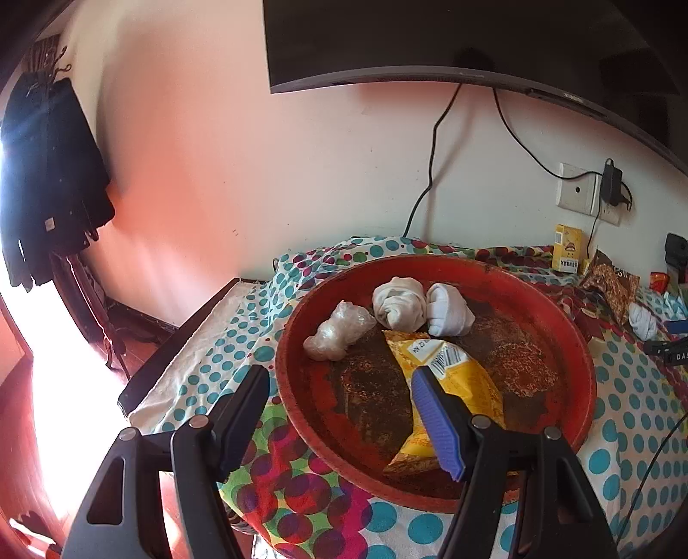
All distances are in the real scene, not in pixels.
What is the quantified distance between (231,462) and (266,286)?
0.617 m

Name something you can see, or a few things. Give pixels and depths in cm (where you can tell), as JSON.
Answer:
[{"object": "wall socket", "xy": [578, 193]}, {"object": "dotted cloth", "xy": [636, 413]}, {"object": "red tray", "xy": [434, 490], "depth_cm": 14.2}, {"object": "wall-mounted television", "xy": [452, 38]}, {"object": "yellow box", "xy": [567, 248]}]

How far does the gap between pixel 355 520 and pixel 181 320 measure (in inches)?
45.95

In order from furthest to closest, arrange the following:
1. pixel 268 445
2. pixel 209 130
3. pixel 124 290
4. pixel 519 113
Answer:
pixel 124 290
pixel 209 130
pixel 519 113
pixel 268 445

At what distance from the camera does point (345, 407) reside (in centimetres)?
21.3

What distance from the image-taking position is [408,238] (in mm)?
462

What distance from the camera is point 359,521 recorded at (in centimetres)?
13.1

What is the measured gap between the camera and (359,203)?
49.3 centimetres

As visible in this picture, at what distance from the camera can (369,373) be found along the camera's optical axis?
0.243 meters

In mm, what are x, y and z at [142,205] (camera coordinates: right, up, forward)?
(-726, 337, 732)

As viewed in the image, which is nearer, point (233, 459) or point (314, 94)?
point (233, 459)

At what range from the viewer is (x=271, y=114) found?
1.438 ft

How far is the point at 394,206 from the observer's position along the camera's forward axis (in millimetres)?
473

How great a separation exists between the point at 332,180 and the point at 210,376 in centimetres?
43.9

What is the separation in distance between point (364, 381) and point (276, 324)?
0.436 feet

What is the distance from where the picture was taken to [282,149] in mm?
478

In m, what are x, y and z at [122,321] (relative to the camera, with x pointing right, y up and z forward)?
(-1.384, -0.157, 1.255)

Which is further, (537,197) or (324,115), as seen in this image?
(324,115)
